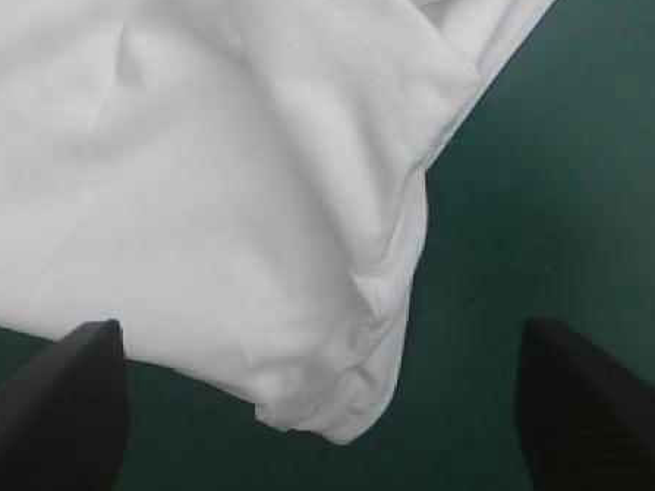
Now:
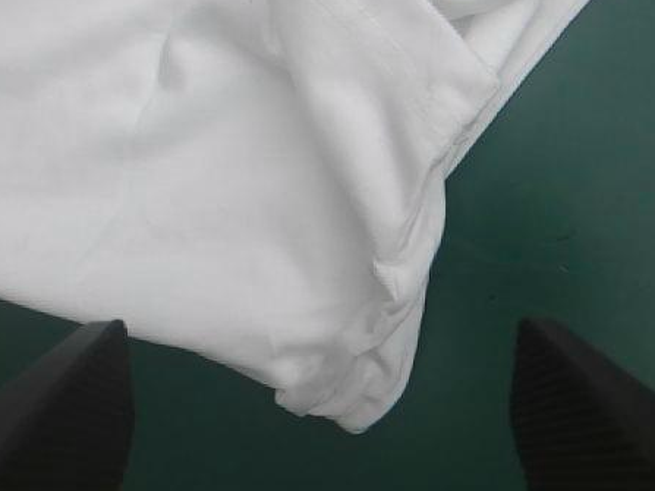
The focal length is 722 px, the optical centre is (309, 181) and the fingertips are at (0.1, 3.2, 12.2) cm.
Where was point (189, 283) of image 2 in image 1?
[159, 295]
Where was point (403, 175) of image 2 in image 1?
[379, 181]
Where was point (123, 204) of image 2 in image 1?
[85, 211]
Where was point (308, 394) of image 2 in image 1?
[291, 410]
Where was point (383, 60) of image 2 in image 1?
[352, 56]
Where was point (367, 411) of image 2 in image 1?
[352, 423]
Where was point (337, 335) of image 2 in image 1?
[317, 347]
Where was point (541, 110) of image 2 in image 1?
[526, 99]
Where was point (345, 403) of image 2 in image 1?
[329, 417]
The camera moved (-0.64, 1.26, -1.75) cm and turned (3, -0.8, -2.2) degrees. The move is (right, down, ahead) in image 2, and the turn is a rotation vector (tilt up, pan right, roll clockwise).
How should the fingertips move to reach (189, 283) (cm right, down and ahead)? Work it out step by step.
Same point in image 1: (159, 295)
Lens distortion: small
With the camera's turn undone = (159, 295) rotated by (-3, 0.8, 2.2) degrees = (163, 328)
Disparity in y = 328 − 283 = 45 px
Pixels from centre = 328 − 181 = 147 px
Depth = (focal length × move down − pixels from centre × move ahead) / disparity = (722 × 1.26 − 147 × (-1.75)) / 45 = (909.72 − (-257.25)) / 45 = 1166.97 / 45 = 25.9 cm
Right of the camera = (x − centre x) × depth / focal length = (189 − 309) × 25.9 / 722 = -4.3 cm
Down from the camera = (y − centre y) × depth / focal length = (283 − 181) × 25.9 / 722 = 3.7 cm
Offset = (right, down, depth) − fingertips = (-4.3, 3.7, 25.9) − (0.1, 3.2, 12.2) = (-4.4, 0.5, 13.7) cm
If I closed now, would that point be between the fingertips? no
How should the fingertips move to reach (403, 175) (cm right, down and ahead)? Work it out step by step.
Same point in image 1: (379, 181)
Lens distortion: small
With the camera's turn undone = (379, 181) rotated by (-3, 0.8, 2.2) degrees = (389, 222)
Disparity in y = 222 − 175 = 47 px
Pixels from centre = 222 − 181 = 41 px
Depth = (focal length × move down − pixels from centre × move ahead) / disparity = (722 × 1.26 − 41 × (-1.75)) / 47 = (909.72 − (-71.75)) / 47 = 981.47 / 47 = 20.9 cm
Right of the camera = (x − centre x) × depth / focal length = (403 − 309) × 20.9 / 722 = 2.7 cm
Down from the camera = (y − centre y) × depth / focal length = (175 − 181) × 20.9 / 722 = -0.2 cm
Offset = (right, down, depth) − fingertips = (2.7, -0.2, 20.9) − (0.1, 3.2, 12.2) = (2.6, -3.4, 8.7) cm
If I closed now, would that point be between the fingertips? no
